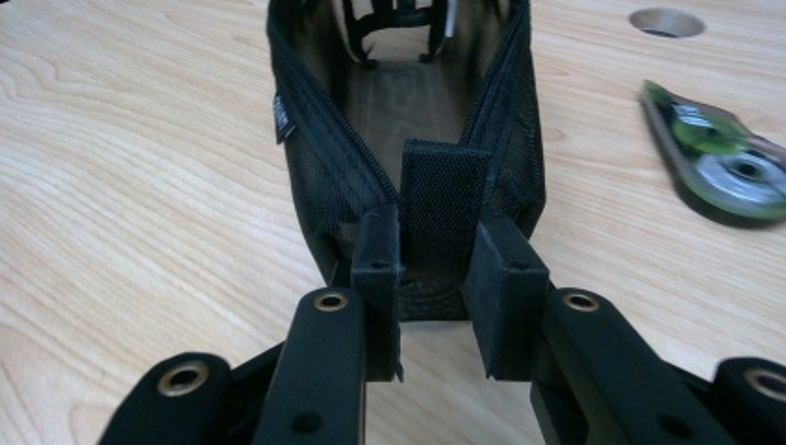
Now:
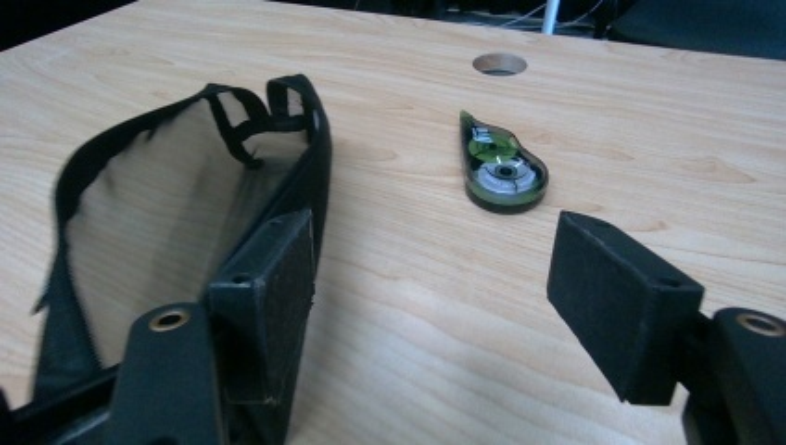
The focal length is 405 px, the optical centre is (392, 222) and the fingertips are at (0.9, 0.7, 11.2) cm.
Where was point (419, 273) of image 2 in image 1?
[647, 309]
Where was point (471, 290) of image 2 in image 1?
[732, 342]
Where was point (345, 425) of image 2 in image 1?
out of view
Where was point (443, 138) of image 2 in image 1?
[622, 116]
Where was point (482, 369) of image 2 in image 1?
out of view
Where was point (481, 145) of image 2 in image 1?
[693, 129]
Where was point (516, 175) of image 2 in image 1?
[768, 176]
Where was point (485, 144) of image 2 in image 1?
[700, 128]
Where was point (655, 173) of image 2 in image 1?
out of view
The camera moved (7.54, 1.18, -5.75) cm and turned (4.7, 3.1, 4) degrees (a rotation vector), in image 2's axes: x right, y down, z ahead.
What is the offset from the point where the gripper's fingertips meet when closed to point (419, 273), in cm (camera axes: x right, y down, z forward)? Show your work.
In image 1: (647, 309)
Lens distortion: small
Without the rotation = (647, 309) rotated by (-4.7, -3.1, -4) degrees = (628, 324)
Shift in x = 628 - 419 = 209 px
Pixels from centre = 628 - 392 = 236 px
Depth = (focal length · move right - pixels from centre · move ahead) / shift = (405 · 7.54 - 236 · (-5.75)) / 209 = (3053.7 - (-1357)) / 209 = 4410.7 / 209 = 21.1 cm
Right of the camera = (x - centre x) · depth / focal length = (419 - 392) · 21.1 / 405 = 1.4 cm
Down from the camera = (y - centre y) · depth / focal length = (273 - 222) · 21.1 / 405 = 2.7 cm
Offset = (right, down, depth) - fingertips = (1.4, 2.7, 21.1) - (0.9, 0.7, 11.2) = (0.5, 2.0, 9.9) cm
Would the fingertips close on that exact spot? no
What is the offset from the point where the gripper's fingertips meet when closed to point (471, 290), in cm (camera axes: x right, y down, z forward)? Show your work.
In image 1: (732, 342)
Lens distortion: small
Without the rotation = (732, 342) rotated by (-4.7, -3.1, -4) degrees = (712, 350)
Shift in x = 712 - 471 = 241 px
Pixels from centre = 712 - 392 = 320 px
Depth = (focal length · move right - pixels from centre · move ahead) / shift = (405 · 7.54 - 320 · (-5.75)) / 241 = (3053.7 - (-1840)) / 241 = 4893.7 / 241 = 20.3 cm
Right of the camera = (x - centre x) · depth / focal length = (471 - 392) · 20.3 / 405 = 4.0 cm
Down from the camera = (y - centre y) · depth / focal length = (290 - 222) · 20.3 / 405 = 3.4 cm
Offset = (right, down, depth) - fingertips = (4.0, 3.4, 20.3) - (0.9, 0.7, 11.2) = (3.1, 2.7, 9.1) cm
Would the fingertips close on that exact spot? no
